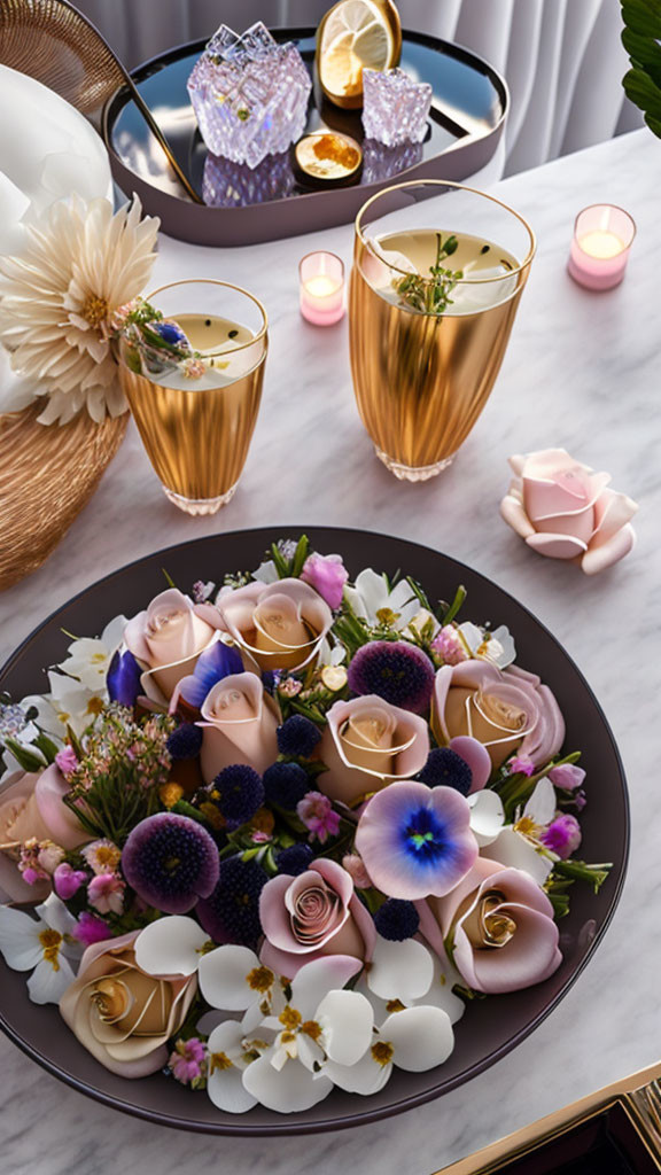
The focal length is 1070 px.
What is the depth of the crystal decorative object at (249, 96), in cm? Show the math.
Edges: (255, 24), (254, 169)
Actual size ≈ 10.7 cm
Apparent size = √((255 - 254)² + (169 - 24)²) = 145 px
Depth = focal length × actual size / apparent size = 1070 × 10.7 / 145 = 79.0 cm
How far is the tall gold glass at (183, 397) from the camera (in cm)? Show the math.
Edges: (192, 278), (192, 516)
Actual size ≈ 12.7 cm
Apparent size = 516 - 278 = 238 px
Depth = focal length × actual size / apparent size = 1070 × 12.7 / 238 = 57.1 cm
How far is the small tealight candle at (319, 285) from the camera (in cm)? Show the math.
Edges: (322, 250), (323, 328)
Actual size ≈ 5.4 cm
Apparent size = √((323 - 322)² + (328 - 250)²) = 78 px
Depth = focal length × actual size / apparent size = 1070 × 5.4 / 78 = 74.1 cm
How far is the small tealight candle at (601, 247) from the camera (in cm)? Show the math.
Edges: (601, 204), (601, 292)
Actual size ≈ 6.3 cm
Apparent size = 292 - 204 = 88 px
Depth = focal length × actual size / apparent size = 1070 × 6.3 / 88 = 76.6 cm
